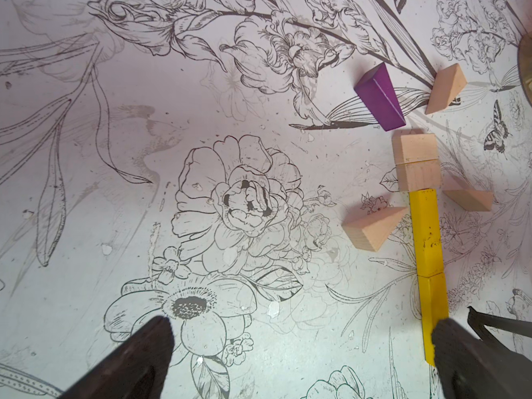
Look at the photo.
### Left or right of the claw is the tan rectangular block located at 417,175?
Right

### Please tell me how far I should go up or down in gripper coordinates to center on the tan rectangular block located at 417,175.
Down 4.5 centimetres

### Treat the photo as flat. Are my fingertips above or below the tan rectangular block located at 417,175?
Below

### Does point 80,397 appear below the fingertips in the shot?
Yes

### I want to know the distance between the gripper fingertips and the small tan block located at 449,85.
~33.4 centimetres

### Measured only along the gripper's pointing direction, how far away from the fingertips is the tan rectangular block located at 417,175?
~21.1 centimetres

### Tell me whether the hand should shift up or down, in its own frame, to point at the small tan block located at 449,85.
Up

